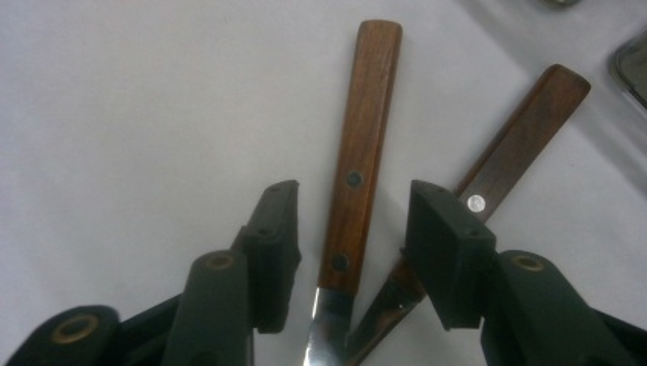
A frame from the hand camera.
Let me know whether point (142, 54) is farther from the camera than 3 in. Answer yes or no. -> Yes
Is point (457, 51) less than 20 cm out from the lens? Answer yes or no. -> Yes
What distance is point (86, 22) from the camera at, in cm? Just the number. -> 13.6
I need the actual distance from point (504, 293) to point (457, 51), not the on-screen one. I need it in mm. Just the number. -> 102
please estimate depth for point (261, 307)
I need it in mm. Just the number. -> 73
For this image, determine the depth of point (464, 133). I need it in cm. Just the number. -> 12.5
